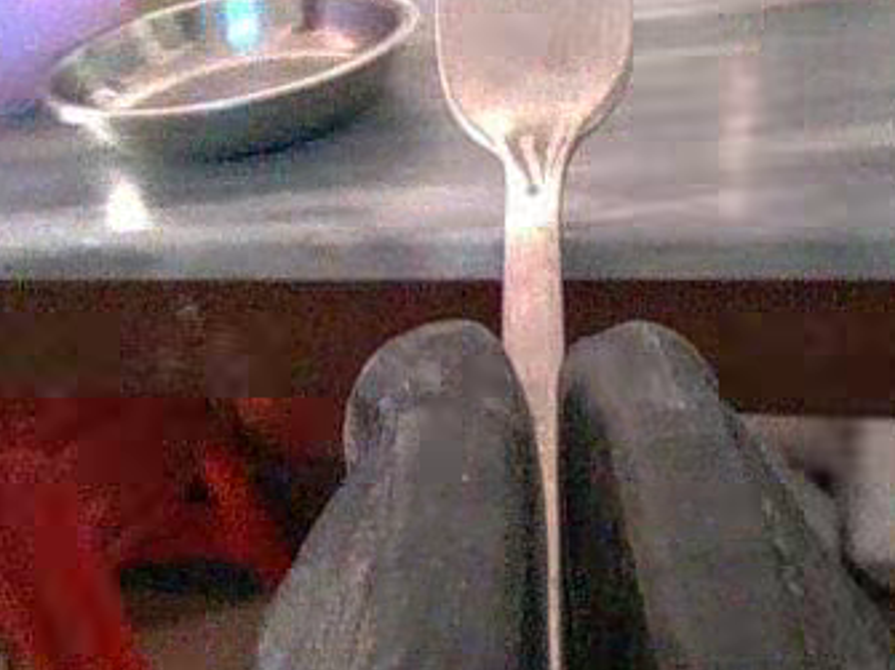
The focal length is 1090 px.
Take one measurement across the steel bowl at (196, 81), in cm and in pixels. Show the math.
Physical size ≈ 13.6 cm
Edge pixels: (55, 110), (401, 41)
Size in the image = √((401 − 55)² + (110 − 41)²) = 353 px
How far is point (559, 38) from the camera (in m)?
0.130
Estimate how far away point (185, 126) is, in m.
0.398
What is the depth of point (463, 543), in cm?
6.6
